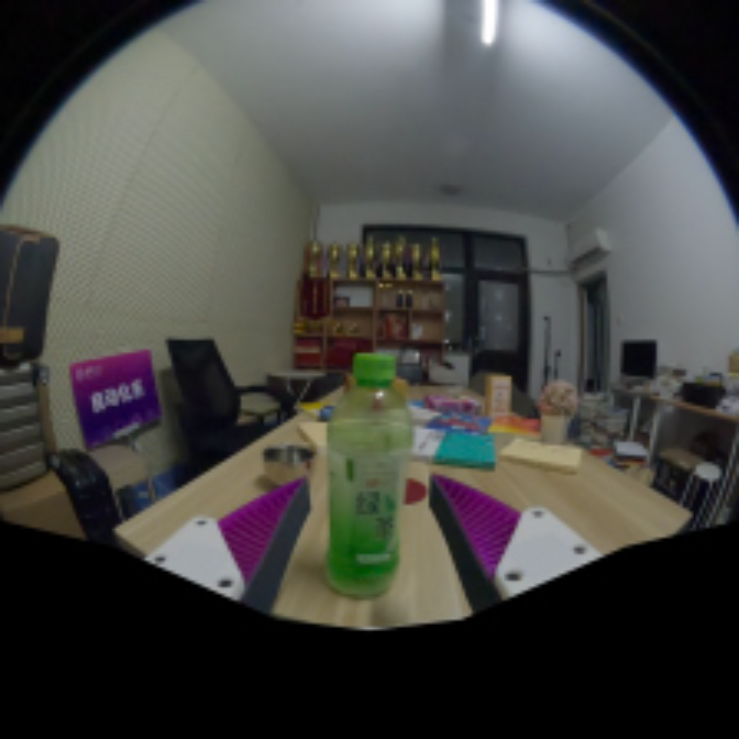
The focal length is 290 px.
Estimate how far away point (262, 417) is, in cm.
186.7
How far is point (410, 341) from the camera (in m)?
3.368
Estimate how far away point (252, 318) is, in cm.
239.8
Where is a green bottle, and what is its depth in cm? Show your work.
Position in the image: (371, 430)
Edge pixels: (331, 475), (404, 475)
Apparent size = 404 − 331 = 73 px
Physical size ≈ 4.9 cm
Distance = focal length × physical size ÷ apparent size = 290 × 4.9 ÷ 73 = 19.5 cm
